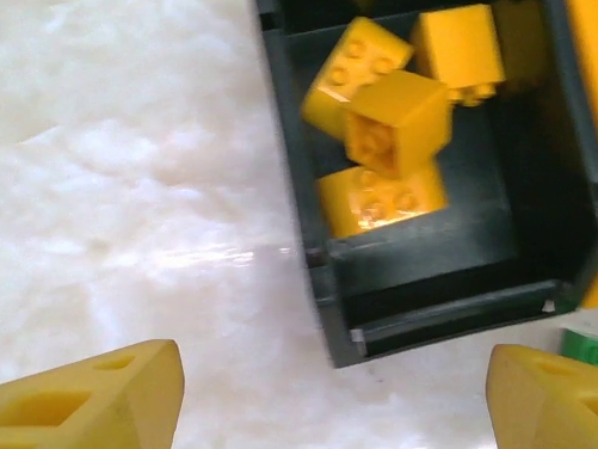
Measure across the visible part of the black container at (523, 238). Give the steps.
Physical size ~ 11.6 cm
Opposite edges: (286, 152), (585, 94)
Size in pixels = sqrt((585 - 286)**2 + (152 - 94)**2) = 305 px
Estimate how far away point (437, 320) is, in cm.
20.8
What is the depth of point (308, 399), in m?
0.244
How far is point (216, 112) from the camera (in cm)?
25.1
